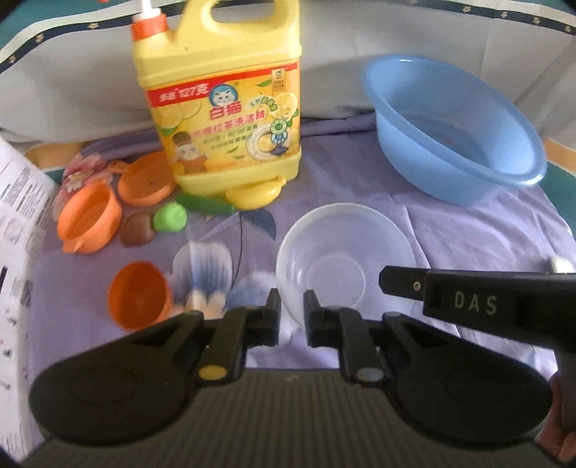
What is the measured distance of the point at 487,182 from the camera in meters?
0.219

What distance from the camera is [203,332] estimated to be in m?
0.087

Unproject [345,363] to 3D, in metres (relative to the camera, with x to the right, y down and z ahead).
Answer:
(0.015, 0.036, 0.066)

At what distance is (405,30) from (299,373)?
44.5 cm

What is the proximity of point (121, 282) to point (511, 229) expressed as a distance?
461mm

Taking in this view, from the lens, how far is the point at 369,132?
1.235 feet

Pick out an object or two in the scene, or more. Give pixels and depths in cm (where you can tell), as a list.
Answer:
- clear plastic bowl [342,259]
- orange cup [138,295]: 21.8 cm
- toy banana [255,192]: 29.0 cm
- big yellow detergent jug [223,104]: 21.4 cm
- green pepper [205,205]: 29.1 cm
- green ball [169,221]: 26.6 cm

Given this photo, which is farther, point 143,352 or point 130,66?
point 130,66

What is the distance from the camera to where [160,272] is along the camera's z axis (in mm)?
210

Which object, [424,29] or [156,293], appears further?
[424,29]

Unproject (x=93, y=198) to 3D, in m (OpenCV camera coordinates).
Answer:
(-0.268, -0.045, 0.290)

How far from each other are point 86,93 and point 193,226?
26.2 centimetres

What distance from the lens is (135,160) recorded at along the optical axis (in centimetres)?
33.4

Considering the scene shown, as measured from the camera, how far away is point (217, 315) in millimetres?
227

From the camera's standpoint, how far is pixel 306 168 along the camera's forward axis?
1.089ft

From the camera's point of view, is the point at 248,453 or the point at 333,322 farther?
the point at 333,322

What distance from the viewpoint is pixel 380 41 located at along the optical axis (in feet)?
1.040

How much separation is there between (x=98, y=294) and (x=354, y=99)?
1.398 ft
